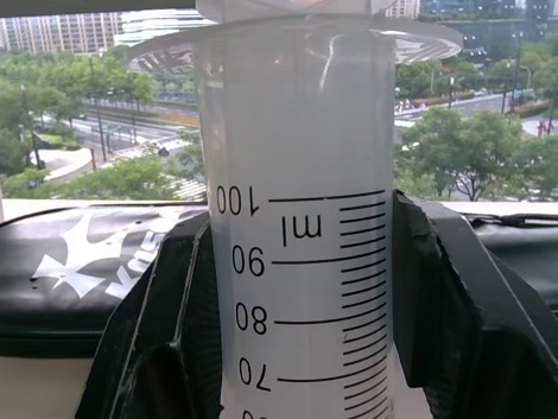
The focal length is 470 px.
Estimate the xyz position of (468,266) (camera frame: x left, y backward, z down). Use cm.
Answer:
(-2.7, -6.9, 0.8)

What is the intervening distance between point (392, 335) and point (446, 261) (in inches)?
0.96

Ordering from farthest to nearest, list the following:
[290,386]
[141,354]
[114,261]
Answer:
[114,261], [290,386], [141,354]

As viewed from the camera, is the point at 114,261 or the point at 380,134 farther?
the point at 114,261

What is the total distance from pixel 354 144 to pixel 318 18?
0.067ft

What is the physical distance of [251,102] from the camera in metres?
0.07

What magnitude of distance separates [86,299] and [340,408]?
0.695 feet

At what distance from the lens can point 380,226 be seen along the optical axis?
82 millimetres

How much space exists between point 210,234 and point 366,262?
1.13 inches

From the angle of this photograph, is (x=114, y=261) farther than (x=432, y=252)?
Yes

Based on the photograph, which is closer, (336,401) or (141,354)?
(141,354)

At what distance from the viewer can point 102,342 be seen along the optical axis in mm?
63

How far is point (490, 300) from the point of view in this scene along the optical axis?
2.49 inches

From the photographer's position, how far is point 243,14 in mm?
79

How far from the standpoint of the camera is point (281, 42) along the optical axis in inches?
2.82

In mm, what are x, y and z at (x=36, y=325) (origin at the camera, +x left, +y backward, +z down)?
(130, -243, 62)

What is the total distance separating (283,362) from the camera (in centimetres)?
8.2

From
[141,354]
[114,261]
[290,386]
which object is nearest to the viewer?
[141,354]

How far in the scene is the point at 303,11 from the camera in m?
0.08

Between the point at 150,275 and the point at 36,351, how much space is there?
21.2cm

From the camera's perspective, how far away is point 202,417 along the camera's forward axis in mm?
70

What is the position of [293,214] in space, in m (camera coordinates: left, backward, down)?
(-0.002, -0.076, 0.001)

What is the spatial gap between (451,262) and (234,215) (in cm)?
3.5
